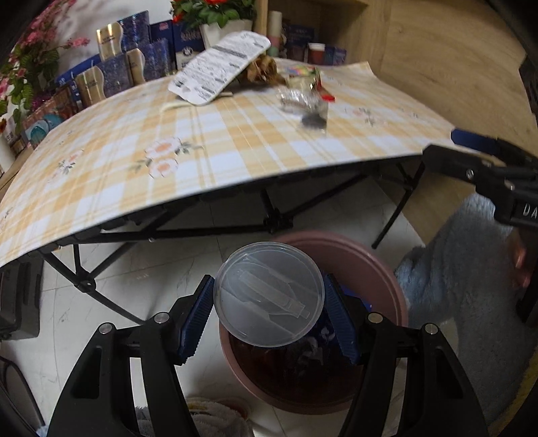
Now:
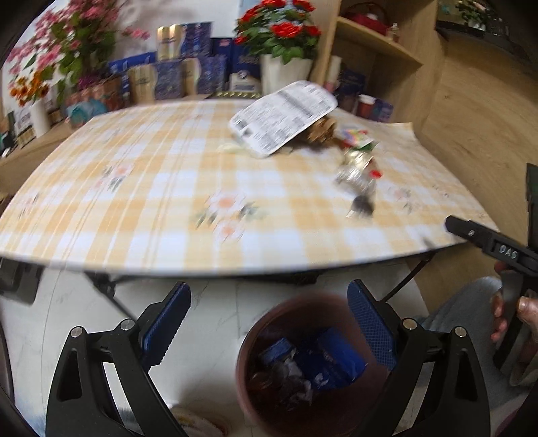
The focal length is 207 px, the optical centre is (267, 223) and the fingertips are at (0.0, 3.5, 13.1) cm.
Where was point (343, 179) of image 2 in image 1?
[285, 100]
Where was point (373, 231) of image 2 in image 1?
[328, 141]
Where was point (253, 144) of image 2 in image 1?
[192, 96]
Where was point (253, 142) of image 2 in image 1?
[192, 94]
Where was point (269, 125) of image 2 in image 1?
[206, 76]
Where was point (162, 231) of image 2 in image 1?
[103, 189]
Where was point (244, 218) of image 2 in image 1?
[181, 154]
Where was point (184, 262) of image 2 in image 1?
[120, 207]
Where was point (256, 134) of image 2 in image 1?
[194, 87]
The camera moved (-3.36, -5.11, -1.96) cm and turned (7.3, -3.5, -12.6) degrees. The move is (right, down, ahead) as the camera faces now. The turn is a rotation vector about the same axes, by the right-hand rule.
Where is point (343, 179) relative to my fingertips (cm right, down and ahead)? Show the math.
Match in image 1: (285, 100)
Lens distortion: too large to triangulate
Depth: about 26.0 cm
Right of the camera: about 10.1 cm
Down from the camera: about -5.9 cm
From the fingertips = (right, down, depth) - fingertips = (10.1, -5.9, 26.0) - (0.0, 3.5, 13.1) = (10.1, -9.4, 12.9) cm
Would closing now pinch that exact spot? no
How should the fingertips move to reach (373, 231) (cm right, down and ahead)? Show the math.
Match in image 1: (328, 141)
Lens distortion: too large to triangulate
Depth: about 21.7 cm
Right of the camera: about 12.2 cm
Down from the camera: about 0.9 cm
From the fingertips = (right, down, depth) - fingertips = (12.2, 0.9, 21.7) - (0.0, 3.5, 13.1) = (12.2, -2.6, 8.6) cm
Would closing now pinch that exact spot? no
